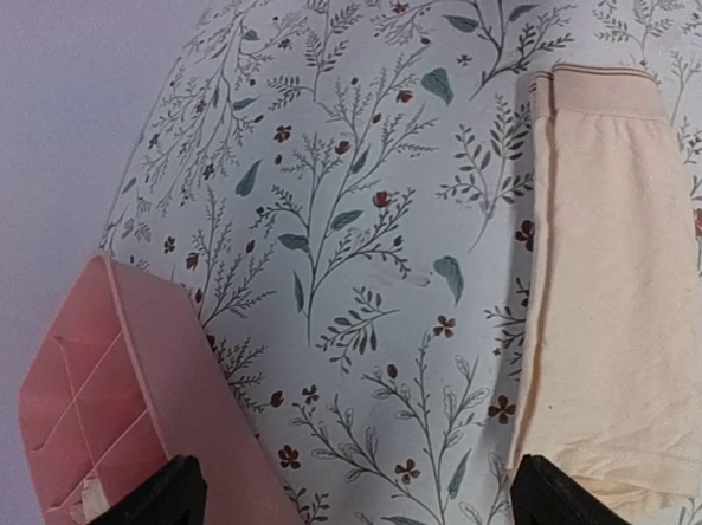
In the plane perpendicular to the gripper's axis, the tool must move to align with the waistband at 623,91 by 0.145 m right and 0.106 m up.
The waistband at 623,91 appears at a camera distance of 0.173 m.
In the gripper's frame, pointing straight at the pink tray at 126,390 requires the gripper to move down.
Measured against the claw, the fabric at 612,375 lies right.
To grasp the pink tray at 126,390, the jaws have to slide left.
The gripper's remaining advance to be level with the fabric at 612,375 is 0.059 m.
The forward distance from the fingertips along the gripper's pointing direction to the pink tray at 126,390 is 0.139 m.
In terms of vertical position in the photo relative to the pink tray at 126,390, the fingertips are further down.
